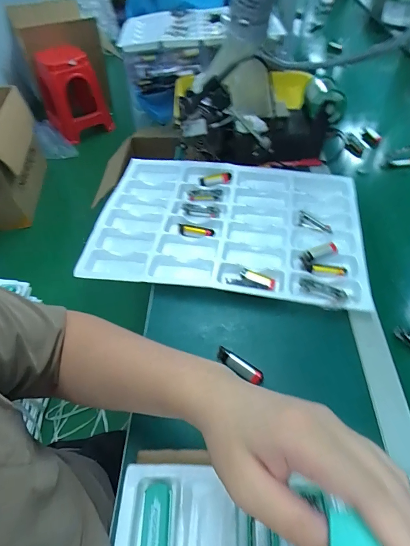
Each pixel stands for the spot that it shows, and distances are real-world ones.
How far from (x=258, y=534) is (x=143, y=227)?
474 mm

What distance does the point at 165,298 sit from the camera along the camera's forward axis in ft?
1.703

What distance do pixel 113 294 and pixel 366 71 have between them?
1.492 metres

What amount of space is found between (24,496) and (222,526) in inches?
7.55

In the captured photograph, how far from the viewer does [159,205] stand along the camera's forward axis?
2.182 feet

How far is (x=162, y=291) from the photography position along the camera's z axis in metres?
0.519

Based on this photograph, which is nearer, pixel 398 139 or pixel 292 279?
pixel 292 279

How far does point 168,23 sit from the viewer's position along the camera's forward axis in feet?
3.727

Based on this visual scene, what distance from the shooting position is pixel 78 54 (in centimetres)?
237.7

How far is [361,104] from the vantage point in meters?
1.397

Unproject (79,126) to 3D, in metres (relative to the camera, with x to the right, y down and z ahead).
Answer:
(-0.943, -1.099, 2.481)

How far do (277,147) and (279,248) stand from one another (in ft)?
0.928

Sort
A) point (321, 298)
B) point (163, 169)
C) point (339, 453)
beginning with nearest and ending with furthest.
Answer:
point (339, 453)
point (321, 298)
point (163, 169)

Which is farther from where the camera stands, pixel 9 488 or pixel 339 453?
pixel 9 488

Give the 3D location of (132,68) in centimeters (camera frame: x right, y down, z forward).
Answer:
(-23.4, -66.8, 107.7)

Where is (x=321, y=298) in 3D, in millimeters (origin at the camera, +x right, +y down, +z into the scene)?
(173, 39, 492)

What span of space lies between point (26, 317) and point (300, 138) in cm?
64.5

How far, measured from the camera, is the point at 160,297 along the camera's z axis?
0.520m

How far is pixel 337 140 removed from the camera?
2.384 ft

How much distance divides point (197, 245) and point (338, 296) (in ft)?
0.793

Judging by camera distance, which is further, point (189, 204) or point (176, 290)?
point (189, 204)

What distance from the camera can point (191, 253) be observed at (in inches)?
22.03

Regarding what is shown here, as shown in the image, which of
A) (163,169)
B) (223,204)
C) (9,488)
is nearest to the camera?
(9,488)
